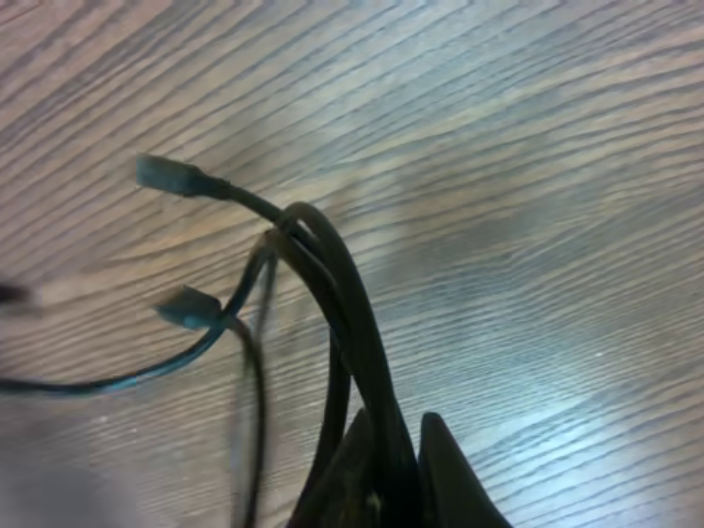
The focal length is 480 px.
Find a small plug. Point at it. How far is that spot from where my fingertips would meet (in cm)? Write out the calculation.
Where the fingertips would meet: at (412, 436), depth ≈ 9.5 cm
Small plug: at (172, 176), depth ≈ 24.2 cm
Forward = object depth − fingertip depth = 24.2 − 9.5 = 14.7 cm
Right of the fingertips ≈ -12.3 cm
Down from the fingertips ≈ -7.8 cm
Straight-line distance = √(forward² + right² + down²) = √(14.7² + (-12.3)² + (-7.8)²) = 20.7 cm
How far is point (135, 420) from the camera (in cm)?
27.9
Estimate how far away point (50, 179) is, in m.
0.247
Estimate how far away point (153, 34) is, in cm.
22.7
